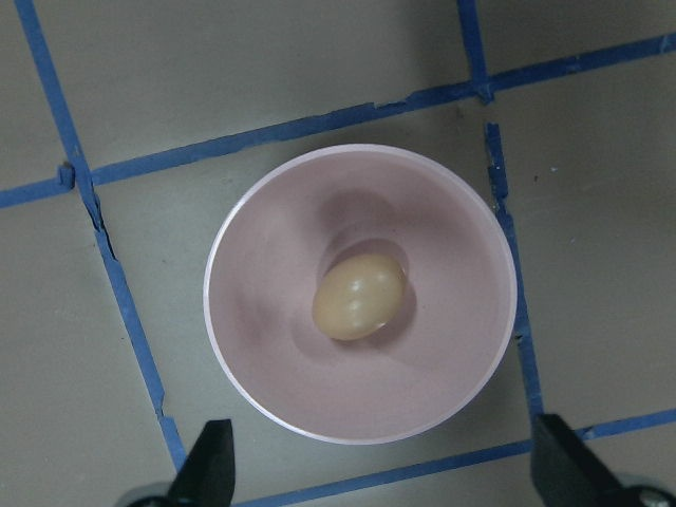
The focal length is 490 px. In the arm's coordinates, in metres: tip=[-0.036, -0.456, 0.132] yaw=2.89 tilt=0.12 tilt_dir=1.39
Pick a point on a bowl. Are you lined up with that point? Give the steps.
Bowl: pixel (336, 203)
Going straight down, the gripper lands at: (363, 324)
Error right in the picture ~ -0.014 m
Error up in the picture ~ 0.062 m
Picture right, in the arm's axes = (cos(yaw), sin(yaw)) = (cos(2.89), sin(2.89)) = (-0.969, 0.249)
Picture up, in the arm's axes = (-sin(yaw), cos(yaw)) = (-0.249, -0.969)
Move = error right * picture right + error up * picture up = -0.014 * (-0.969, 0.249) + 0.062 * (-0.249, -0.969) = (-0.002, -0.064) m
New position = tip + move = (-0.036, -0.456) + (-0.002, -0.064) = (-0.038, -0.520) m
Distance to move = sqrt((-0.002)**2 + (-0.064)**2) = 0.064 m
Lined up (within 0.02 m)? 0.064 >= 0.02, so no
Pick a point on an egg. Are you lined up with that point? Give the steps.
Egg: pixel (360, 295)
Going straight down, the gripper lands at: (363, 324)
Error right in the picture ~ -0.001 m
Error up in the picture ~ 0.015 m
Picture right, in the arm's axes = (cos(yaw), sin(yaw)) = (cos(2.89), sin(2.89)) = (-0.969, 0.249)
Picture up, in the arm's axes = (-sin(yaw), cos(yaw)) = (-0.249, -0.969)
Move = error right * picture right + error up * picture up = -0.001 * (-0.969, 0.249) + 0.015 * (-0.249, -0.969) = (-0.003, -0.015) m
New position = tip + move = (-0.036, -0.456) + (-0.003, -0.015) = (-0.039, -0.471) m
Distance to move = sqrt((-0.003)**2 + (-0.015)**2) = 0.015 m
Lined up (within 0.02 m)? 0.015 < 0.02, so yes
